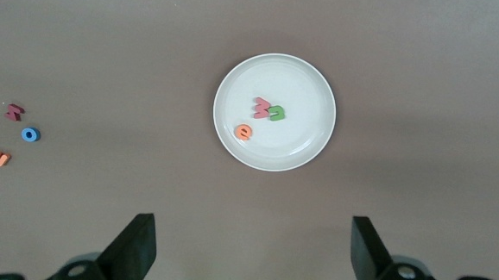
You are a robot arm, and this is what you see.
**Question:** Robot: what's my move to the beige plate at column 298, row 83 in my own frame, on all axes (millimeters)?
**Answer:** 47 mm right, 44 mm up and 392 mm forward from the fingertips.

